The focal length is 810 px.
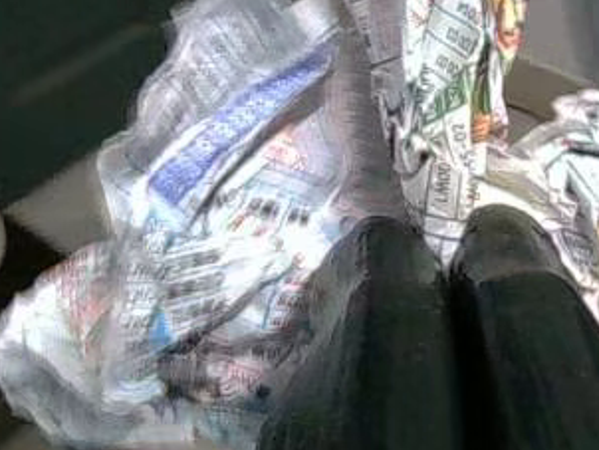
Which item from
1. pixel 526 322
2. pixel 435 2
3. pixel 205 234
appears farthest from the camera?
pixel 205 234

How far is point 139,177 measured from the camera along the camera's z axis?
0.120 meters

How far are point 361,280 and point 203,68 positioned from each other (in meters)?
0.057

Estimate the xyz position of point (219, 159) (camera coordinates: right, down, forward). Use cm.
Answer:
(-1.1, -0.9, 11.7)

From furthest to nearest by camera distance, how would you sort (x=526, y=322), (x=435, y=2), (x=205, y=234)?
(x=205, y=234)
(x=435, y=2)
(x=526, y=322)

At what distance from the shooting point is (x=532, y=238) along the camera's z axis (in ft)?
0.278

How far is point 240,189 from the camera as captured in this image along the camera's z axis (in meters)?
0.117

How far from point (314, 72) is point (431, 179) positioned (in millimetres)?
29

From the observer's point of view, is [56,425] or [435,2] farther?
[56,425]

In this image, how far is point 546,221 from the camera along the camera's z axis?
0.114 metres

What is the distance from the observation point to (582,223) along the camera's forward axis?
0.119 meters

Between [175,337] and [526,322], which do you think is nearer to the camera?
[526,322]

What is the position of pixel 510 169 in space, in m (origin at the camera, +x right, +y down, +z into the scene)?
(0.030, -0.008, 0.113)

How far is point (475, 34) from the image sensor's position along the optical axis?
96 millimetres

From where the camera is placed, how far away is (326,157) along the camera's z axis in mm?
115

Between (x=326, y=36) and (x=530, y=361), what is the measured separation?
66 millimetres

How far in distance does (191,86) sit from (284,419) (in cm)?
6.7

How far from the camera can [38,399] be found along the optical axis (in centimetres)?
12.5

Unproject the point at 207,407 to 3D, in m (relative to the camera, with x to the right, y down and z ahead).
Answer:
(-0.013, 0.025, 0.115)

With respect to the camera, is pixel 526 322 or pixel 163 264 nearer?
pixel 526 322

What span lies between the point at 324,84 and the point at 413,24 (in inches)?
0.89

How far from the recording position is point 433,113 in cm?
9.7

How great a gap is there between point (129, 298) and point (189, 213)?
1.5 centimetres
